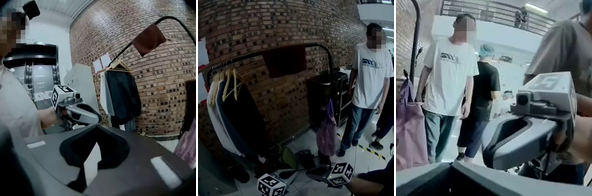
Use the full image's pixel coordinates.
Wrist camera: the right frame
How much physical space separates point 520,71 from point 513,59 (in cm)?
149.9

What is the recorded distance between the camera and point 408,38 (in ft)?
5.626

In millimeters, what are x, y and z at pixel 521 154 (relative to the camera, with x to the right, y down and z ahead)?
(36, 67, 151)

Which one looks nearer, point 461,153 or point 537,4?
point 461,153

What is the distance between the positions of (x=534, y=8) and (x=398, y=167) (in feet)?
22.216

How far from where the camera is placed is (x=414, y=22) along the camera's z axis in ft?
5.950

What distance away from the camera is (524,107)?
228mm

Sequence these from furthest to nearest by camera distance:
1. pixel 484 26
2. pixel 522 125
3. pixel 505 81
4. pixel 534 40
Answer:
pixel 534 40 > pixel 484 26 > pixel 505 81 > pixel 522 125

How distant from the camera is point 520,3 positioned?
497.1cm

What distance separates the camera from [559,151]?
0.694 feet

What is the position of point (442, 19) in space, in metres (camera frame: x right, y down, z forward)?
(-1.332, -2.312, 3.143)

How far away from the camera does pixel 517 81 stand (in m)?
3.179

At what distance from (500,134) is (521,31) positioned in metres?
4.337

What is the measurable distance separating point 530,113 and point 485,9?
4409 millimetres

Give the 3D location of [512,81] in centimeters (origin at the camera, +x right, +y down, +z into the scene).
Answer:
(44.9, -40.1, 315.2)

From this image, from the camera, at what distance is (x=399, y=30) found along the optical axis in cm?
138.6

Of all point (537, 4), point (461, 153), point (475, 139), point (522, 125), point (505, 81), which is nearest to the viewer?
point (522, 125)

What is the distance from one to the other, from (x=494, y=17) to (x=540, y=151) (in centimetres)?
437.4

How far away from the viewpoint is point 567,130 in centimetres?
19.7

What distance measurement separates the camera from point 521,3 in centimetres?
497.8

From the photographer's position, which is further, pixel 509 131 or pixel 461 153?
pixel 461 153

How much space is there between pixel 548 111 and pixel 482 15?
14.111ft
